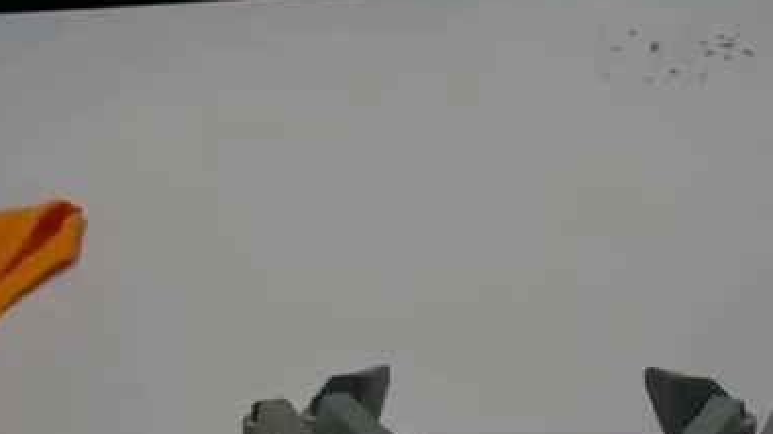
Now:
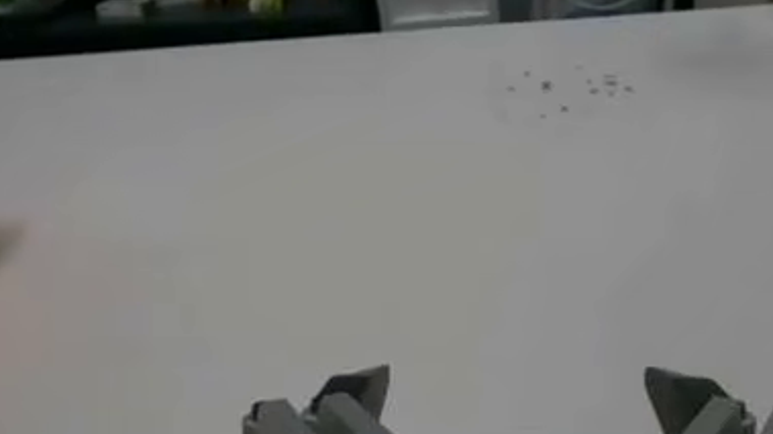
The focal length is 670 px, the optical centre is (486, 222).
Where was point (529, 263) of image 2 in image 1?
[631, 251]
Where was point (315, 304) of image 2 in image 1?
[391, 284]
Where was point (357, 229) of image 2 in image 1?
[439, 201]
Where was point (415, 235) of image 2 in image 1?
[502, 211]
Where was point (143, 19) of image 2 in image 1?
out of view
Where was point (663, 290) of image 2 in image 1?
out of view
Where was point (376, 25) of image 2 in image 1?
out of view
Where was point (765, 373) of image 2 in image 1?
out of view
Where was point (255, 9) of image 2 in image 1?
out of view
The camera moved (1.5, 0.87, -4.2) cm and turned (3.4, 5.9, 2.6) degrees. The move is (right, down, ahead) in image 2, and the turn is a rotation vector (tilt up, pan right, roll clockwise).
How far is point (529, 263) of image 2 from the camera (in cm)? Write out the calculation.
Same point in image 1: (631, 251)
Lens distortion: small
With the camera's turn undone = (631, 251) rotated by (-3.4, -5.9, -2.6) degrees = (563, 285)
Disparity in x = 563 - 529 = 34 px
Pixels from centre = 563 - 486 = 77 px
Depth = (focal length × move right - pixels from centre × move ahead) / disparity = (670 × 1.5 - 77 × (-4.2)) / 34 = (1005 - (-323.4)) / 34 = 1328.4 / 34 = 39.1 cm
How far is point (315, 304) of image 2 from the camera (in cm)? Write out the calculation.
Same point in image 1: (391, 284)
Lens distortion: small
With the camera's turn undone = (391, 284) rotated by (-3.4, -5.9, -2.6) degrees = (322, 332)
Disparity in y = 332 - 304 = 28 px
Pixels from centre = 332 - 222 = 110 px
Depth = (focal length × move down - pixels from centre × move ahead) / disparity = (670 × 0.87 - 110 × (-4.2)) / 28 = (582.9 - (-462)) / 28 = 1044.9 / 28 = 37.3 cm
